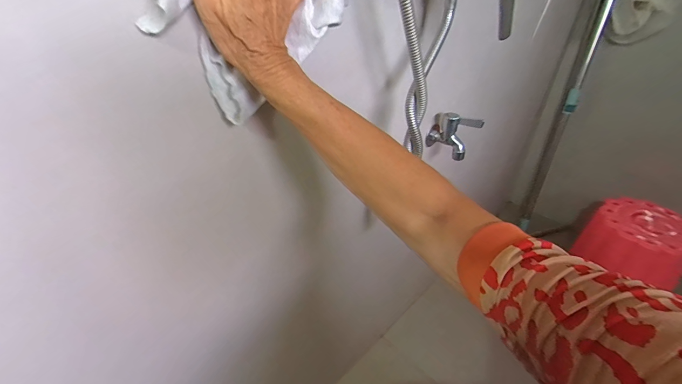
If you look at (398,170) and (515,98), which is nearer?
(398,170)

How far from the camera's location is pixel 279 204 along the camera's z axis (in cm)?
41.7

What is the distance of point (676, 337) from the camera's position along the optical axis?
15.8 cm

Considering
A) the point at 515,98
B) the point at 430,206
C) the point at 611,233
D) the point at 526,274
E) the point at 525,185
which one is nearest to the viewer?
the point at 526,274

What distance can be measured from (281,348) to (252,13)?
1.869 feet

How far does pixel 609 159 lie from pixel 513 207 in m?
0.347

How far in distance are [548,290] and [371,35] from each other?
0.347 metres

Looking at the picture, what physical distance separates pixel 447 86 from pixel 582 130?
18.76 inches

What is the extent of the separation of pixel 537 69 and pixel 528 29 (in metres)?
0.132

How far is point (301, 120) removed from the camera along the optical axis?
28.4 cm

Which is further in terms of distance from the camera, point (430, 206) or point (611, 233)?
point (611, 233)

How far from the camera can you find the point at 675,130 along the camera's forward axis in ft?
2.927

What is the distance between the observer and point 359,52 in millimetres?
416

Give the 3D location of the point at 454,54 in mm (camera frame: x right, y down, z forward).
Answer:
(401, -487, 1175)

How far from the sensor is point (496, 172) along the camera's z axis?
51.91 inches

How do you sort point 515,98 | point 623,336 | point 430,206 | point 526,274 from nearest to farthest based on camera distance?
point 623,336 < point 526,274 < point 430,206 < point 515,98

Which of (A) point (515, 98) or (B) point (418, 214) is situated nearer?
(B) point (418, 214)

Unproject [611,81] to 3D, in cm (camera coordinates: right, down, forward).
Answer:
(86.6, -35.4, 106.3)

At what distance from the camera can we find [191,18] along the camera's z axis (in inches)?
10.33

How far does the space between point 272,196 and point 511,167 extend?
115.2 centimetres

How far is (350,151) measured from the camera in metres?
0.290

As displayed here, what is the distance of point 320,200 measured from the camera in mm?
454

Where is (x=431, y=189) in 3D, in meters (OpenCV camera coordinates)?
(0.077, -0.002, 0.282)
